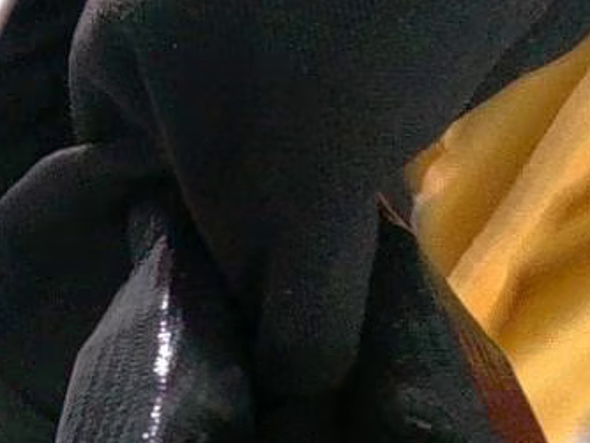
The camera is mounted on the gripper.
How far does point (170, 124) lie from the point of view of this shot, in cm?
6.5 cm
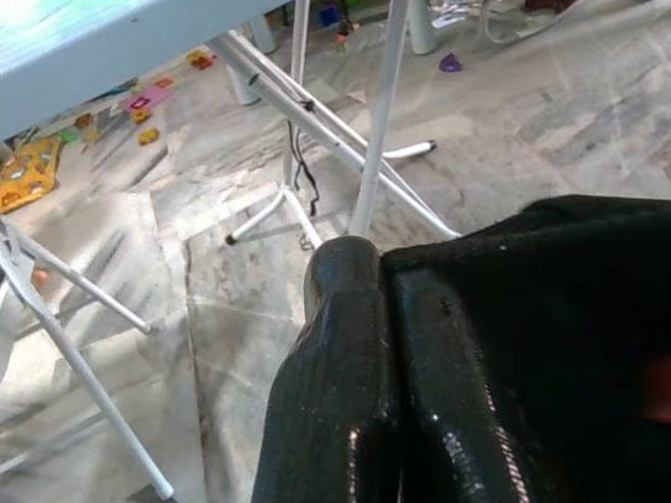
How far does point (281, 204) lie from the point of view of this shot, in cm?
133.6 cm
